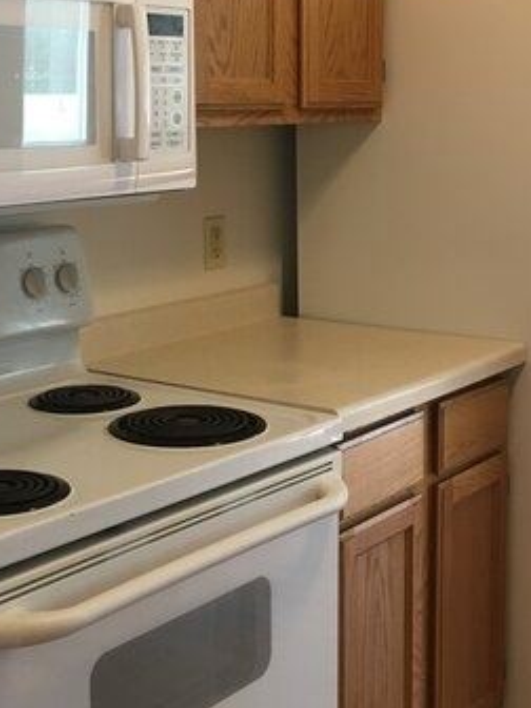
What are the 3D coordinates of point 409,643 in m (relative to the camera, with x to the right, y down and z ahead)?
(0.27, 0.53, 2.24)

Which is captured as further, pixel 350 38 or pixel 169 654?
pixel 350 38

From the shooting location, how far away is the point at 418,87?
2492 mm

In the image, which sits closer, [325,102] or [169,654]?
[169,654]

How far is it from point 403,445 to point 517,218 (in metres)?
0.56

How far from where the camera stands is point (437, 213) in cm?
252

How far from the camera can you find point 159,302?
8.14 feet

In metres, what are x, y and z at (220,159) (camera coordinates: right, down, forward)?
(-0.10, -0.43, 2.61)

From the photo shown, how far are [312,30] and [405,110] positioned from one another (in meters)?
0.33

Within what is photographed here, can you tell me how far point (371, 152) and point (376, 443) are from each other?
0.78m

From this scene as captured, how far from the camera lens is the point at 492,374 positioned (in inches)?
93.1

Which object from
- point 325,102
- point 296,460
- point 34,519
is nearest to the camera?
point 34,519

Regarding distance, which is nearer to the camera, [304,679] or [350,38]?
[304,679]

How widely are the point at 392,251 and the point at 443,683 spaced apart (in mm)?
894

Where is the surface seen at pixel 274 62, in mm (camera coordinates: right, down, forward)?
(17, -541, 2213)

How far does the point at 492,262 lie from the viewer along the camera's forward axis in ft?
8.04

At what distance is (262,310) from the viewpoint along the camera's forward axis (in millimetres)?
2746

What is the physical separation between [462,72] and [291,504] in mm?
1063

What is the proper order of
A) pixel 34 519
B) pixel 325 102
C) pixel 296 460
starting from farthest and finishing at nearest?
pixel 325 102
pixel 296 460
pixel 34 519

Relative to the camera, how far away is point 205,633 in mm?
1679

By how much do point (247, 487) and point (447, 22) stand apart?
1180mm

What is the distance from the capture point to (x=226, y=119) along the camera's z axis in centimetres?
214

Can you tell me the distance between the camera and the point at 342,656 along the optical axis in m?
2.04
